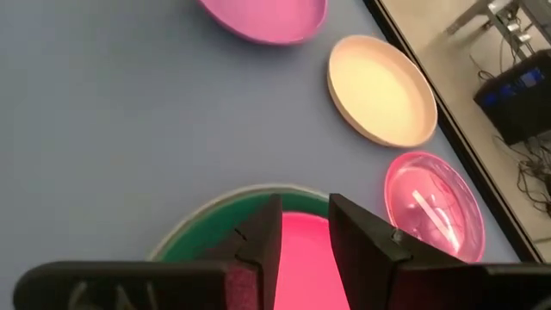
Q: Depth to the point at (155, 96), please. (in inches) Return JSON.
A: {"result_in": 11.1}
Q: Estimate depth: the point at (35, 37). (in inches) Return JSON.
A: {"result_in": 10.3}
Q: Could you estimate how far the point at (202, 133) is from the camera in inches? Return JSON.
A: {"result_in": 11.3}
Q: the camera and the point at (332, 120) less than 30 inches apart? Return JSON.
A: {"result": true}
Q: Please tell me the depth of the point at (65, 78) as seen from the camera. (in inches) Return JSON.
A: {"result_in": 10.1}
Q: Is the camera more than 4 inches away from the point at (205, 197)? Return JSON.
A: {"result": true}
